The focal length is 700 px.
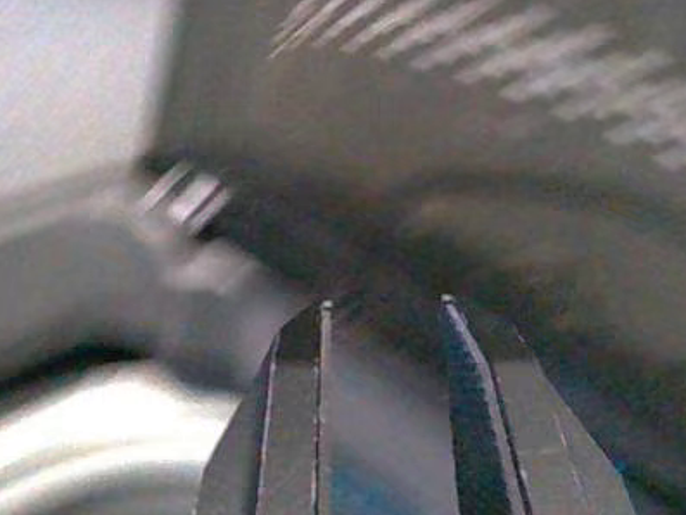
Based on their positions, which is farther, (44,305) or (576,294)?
(44,305)

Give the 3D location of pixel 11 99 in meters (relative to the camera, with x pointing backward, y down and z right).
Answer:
(-0.489, -0.114, -0.240)

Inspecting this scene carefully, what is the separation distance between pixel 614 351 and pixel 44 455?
1.061 ft

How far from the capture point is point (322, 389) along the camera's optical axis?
0.08 meters

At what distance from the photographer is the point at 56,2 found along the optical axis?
476 millimetres

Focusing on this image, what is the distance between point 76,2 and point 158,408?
0.958ft

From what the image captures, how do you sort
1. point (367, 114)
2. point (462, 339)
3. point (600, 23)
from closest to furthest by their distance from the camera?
point (462, 339), point (600, 23), point (367, 114)

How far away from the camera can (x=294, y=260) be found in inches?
15.06

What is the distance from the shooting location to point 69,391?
42.4 cm

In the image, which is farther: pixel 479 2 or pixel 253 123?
pixel 253 123

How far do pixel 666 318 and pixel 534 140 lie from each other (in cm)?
8.8

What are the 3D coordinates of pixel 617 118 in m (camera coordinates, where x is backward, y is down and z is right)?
(-0.271, -0.054, 0.106)

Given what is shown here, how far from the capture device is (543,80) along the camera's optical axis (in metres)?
0.28

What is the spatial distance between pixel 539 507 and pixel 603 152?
234 mm

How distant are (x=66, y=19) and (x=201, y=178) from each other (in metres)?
0.19

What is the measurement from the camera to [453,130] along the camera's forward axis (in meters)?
0.32

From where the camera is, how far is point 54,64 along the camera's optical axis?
1.640ft

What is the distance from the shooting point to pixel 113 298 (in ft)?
1.32

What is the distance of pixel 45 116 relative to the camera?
0.52 m

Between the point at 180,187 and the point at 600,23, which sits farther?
the point at 180,187

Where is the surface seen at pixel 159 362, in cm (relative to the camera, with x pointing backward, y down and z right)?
(-43.8, 6.5, -11.5)

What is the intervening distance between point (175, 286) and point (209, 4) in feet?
0.52

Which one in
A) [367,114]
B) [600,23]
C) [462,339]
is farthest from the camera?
[367,114]
